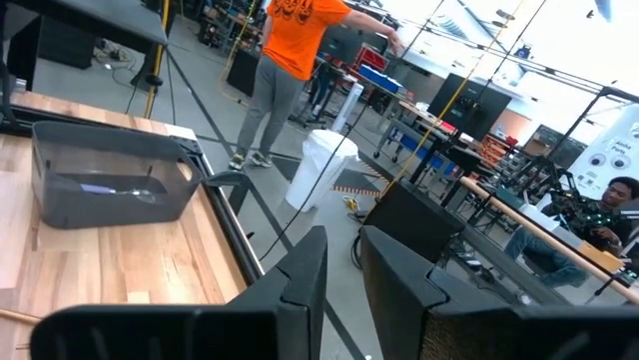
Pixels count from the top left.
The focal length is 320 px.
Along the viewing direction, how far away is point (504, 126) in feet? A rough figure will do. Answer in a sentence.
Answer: Looking through the camera, point (504, 126) is about 14 feet away.
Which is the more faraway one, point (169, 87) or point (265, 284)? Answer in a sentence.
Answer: Measured from the camera, the farther of point (169, 87) and point (265, 284) is point (169, 87).
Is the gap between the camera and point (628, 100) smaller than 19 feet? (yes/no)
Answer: yes
